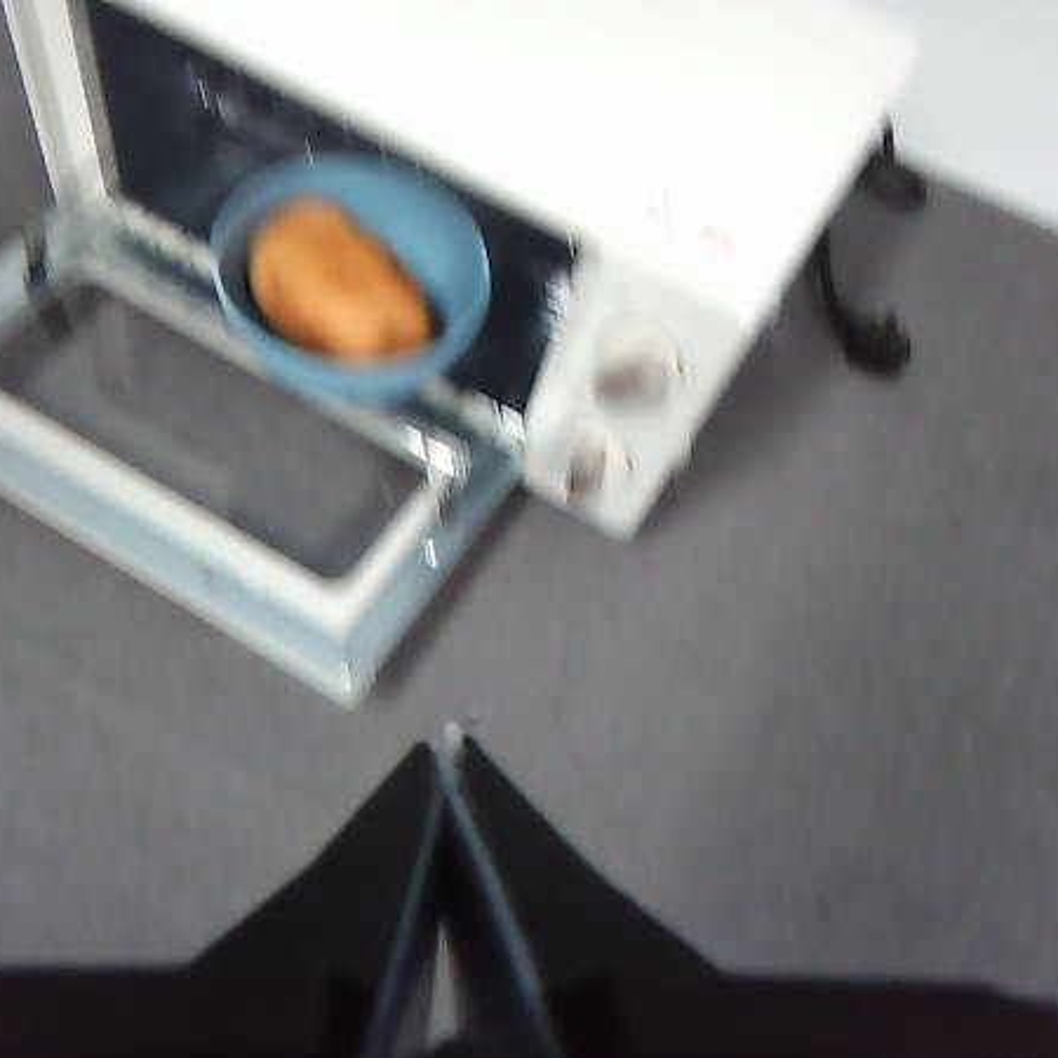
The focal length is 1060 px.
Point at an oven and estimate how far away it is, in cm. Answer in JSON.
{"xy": [624, 121], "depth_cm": 42.4}
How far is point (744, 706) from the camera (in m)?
0.540
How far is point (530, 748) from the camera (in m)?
0.516
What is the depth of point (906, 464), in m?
0.625
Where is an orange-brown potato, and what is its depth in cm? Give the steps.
Location: (337, 280)
Opposite edges: (263, 221), (399, 357)
Apparent span = √((399 - 263)² + (357 - 221)²) = 192 px
True span ≈ 8.6 cm
Depth = focal length × true span / apparent span = 1060 × 8.6 / 192 = 47.5 cm
